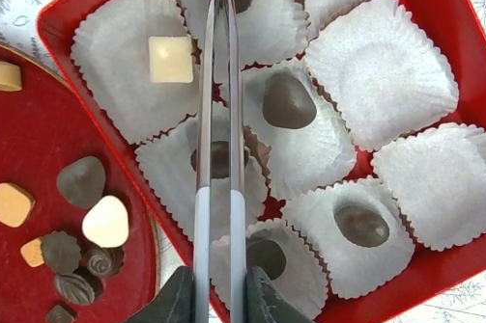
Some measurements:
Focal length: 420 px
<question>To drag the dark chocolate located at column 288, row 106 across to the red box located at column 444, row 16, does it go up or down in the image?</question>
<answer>up</answer>
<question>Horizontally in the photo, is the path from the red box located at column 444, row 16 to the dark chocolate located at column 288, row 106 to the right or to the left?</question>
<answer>left</answer>
